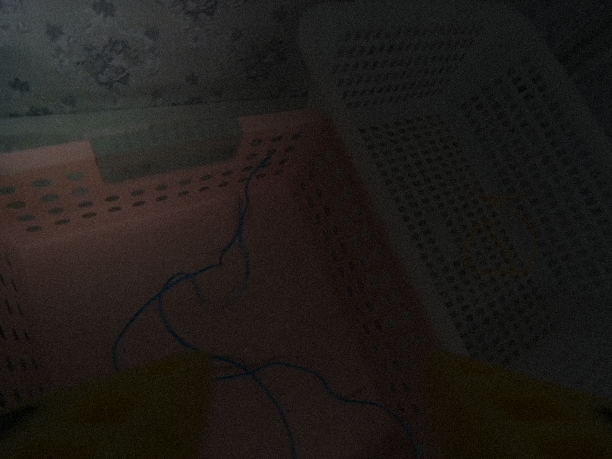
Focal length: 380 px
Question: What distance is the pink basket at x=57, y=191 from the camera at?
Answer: 19.7 cm

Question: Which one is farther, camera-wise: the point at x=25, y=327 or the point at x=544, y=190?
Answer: The point at x=544, y=190

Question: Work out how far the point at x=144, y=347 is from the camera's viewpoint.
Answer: 23.5 cm

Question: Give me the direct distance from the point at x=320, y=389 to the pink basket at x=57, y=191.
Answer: 20.7 cm

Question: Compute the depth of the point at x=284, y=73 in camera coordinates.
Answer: 33.8 cm

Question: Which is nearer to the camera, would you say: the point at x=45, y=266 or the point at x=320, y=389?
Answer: The point at x=45, y=266

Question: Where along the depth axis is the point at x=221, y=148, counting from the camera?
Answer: 23.0 cm

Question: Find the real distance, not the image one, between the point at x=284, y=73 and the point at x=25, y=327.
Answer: 27.1 cm

